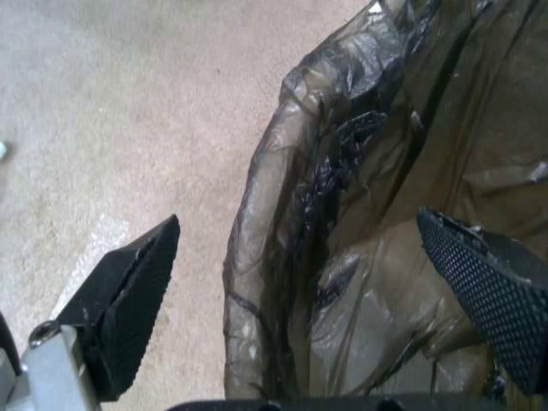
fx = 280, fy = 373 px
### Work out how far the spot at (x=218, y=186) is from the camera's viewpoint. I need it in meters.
Estimated at 0.370 m.

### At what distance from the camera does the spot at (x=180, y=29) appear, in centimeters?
Looks like 43.0 cm.

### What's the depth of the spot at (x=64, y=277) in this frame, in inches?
Roughly 13.5 in.

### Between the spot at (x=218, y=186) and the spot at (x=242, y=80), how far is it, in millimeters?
Straight line: 127 mm.

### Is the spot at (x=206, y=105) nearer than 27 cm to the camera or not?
No.

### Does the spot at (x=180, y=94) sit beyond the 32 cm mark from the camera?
Yes.

